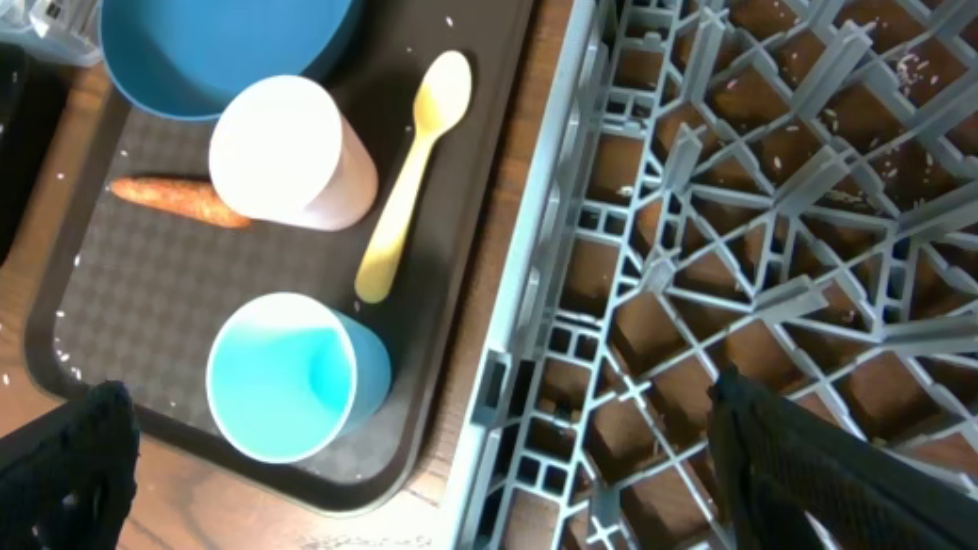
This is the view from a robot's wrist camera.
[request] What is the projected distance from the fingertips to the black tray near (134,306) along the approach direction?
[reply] The black tray near (134,306) is 27.9 cm ahead.
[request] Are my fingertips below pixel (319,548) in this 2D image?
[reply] No.
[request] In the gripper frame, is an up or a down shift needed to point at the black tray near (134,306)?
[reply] Go down.
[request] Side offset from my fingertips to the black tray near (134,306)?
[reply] That's 19.1 cm to the left.
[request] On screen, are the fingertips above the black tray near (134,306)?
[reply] No.
